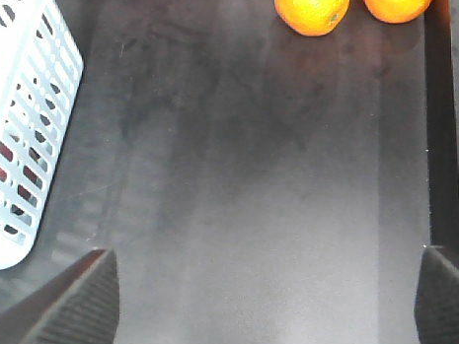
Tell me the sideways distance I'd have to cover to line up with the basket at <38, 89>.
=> Left 18.0 centimetres.
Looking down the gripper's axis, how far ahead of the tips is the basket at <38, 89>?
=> 29.3 centimetres.
